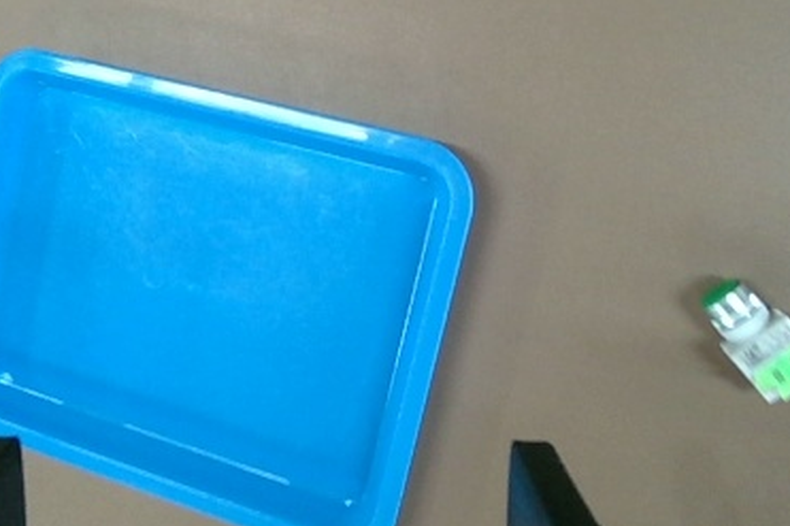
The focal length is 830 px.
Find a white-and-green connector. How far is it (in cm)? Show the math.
Location: (763, 341)
Edges: (733, 363), (786, 316)
Size in the image = √((786 − 733)² + (363 − 316)²) = 71 px
Real size ≈ 3.7 cm
Depth = focal length × real size ÷ size in the image = 830 × 3.7 ÷ 71 = 43.3 cm
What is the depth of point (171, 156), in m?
0.548
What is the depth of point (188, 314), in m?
0.551
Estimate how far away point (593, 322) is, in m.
0.485
